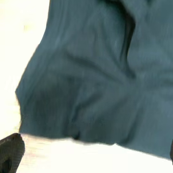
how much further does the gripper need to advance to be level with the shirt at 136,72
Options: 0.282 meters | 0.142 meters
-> 0.142 meters
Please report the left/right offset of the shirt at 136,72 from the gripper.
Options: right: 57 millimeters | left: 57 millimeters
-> right: 57 millimeters
